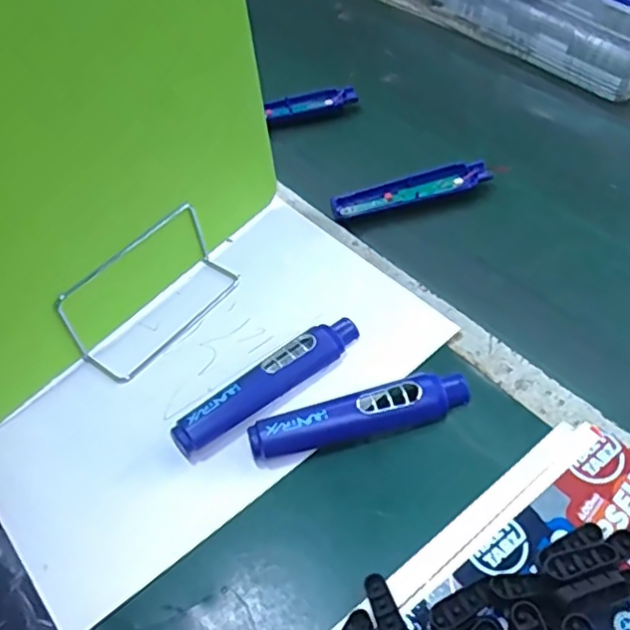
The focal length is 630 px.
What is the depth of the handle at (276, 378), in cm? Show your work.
Opposite edges: (174, 442), (353, 322)
Real size ≈ 17.4 cm
Apparent size = √((353 − 174)² + (442 − 322)²) = 216 px
Distance from the camera = focal length × real size ÷ apparent size = 630 × 17.4 ÷ 216 = 50.8 cm
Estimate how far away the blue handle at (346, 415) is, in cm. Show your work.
Opposite edges: (251, 449), (468, 385)
Real size ≈ 17.3 cm
Apparent size = √((468 − 251)² + (449 − 385)²) = 226 px
Distance from the camera = focal length × real size ÷ apparent size = 630 × 17.3 ÷ 226 = 48.2 cm
